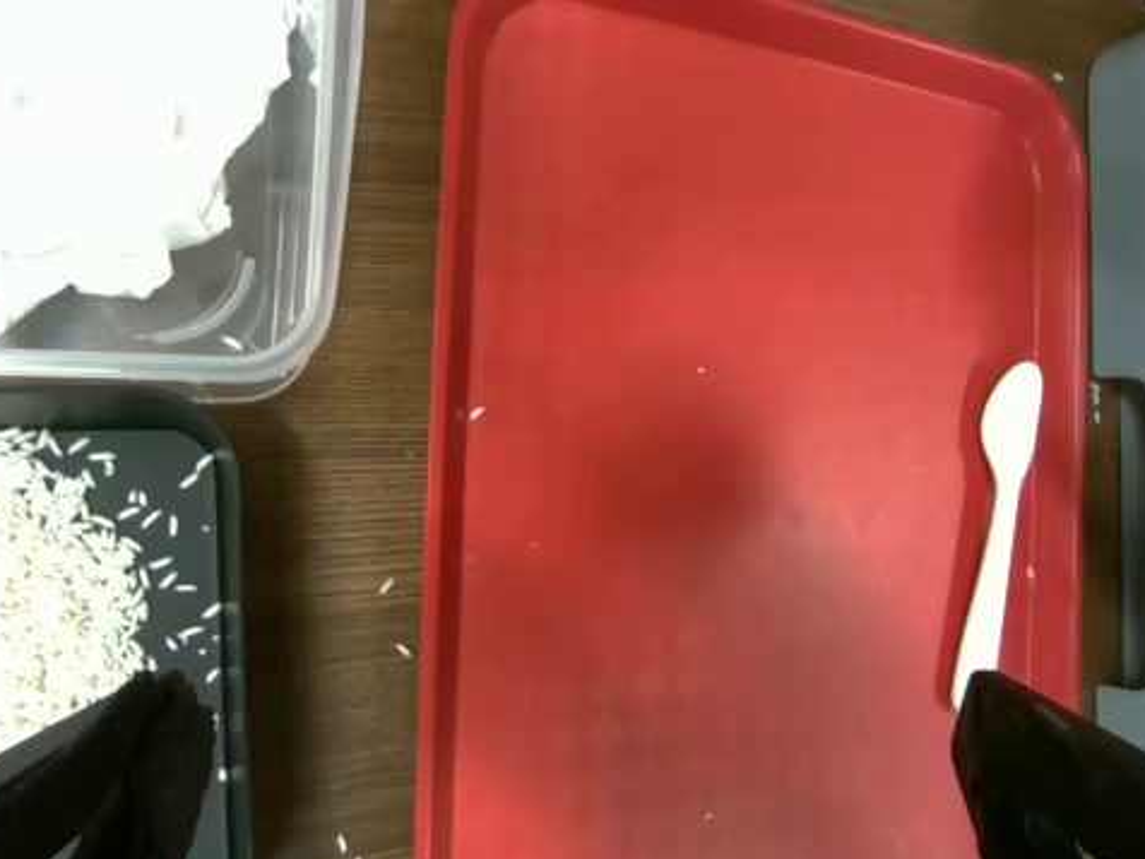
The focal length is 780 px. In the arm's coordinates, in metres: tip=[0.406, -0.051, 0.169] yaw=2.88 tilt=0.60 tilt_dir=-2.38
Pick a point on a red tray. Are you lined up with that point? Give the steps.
Red tray: at (761, 268)
Where the gripper would land if lowered vertically: (402, 558)
Error right in the image ≈ 0.140 m
Error up in the image ≈ 0.112 m
Image right, in the arm's axes = (cos(yaw), sin(yaw)) = (cos(2.88), sin(2.88)) = (-0.966, 0.259)
Image up, in the arm's axes = (-sin(yaw), cos(yaw)) = (-0.259, -0.966)
Move = error right * image right + error up * image up = 0.140 * (-0.966, 0.259) + 0.112 * (-0.259, -0.966) = (-0.164, -0.072) m
Goal = tip + move = (0.406, -0.051) + (-0.164, -0.072) = (0.242, -0.123) m
Length of the move = sqrt((-0.164)^2 + (-0.072)^2) = 0.179 m
Lined up (within 0.02 m)? 0.179 >= 0.02, so no
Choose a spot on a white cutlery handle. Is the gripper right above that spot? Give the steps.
White cutlery handle: at (985, 614)
Where the gripper would land if lowered vertically: (402, 558)
Error right in the image ≈ 0.250 m
Error up in the image ≈ -0.032 m
Image right, in the arm's axes = (cos(yaw), sin(yaw)) = (cos(2.88), sin(2.88)) = (-0.966, 0.259)
Image up, in the arm's axes = (-sin(yaw), cos(yaw)) = (-0.259, -0.966)
Move = error right * image right + error up * image up = 0.250 * (-0.966, 0.259) + (-0.032) * (-0.259, -0.966) = (-0.233, 0.096) m
Goal = tip + move = (0.406, -0.051) + (-0.233, 0.096) = (0.173, 0.045) m
Length of the move = sqrt((-0.233)^2 + 0.096^2) = 0.252 m
Lined up (within 0.02 m)? 0.252 >= 0.02, so no
